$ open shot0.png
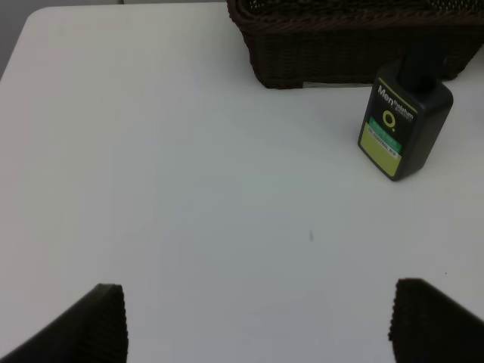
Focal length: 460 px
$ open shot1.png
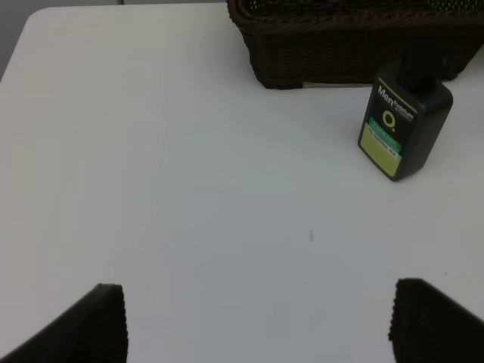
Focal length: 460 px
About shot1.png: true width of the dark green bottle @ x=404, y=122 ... 2.6 inches
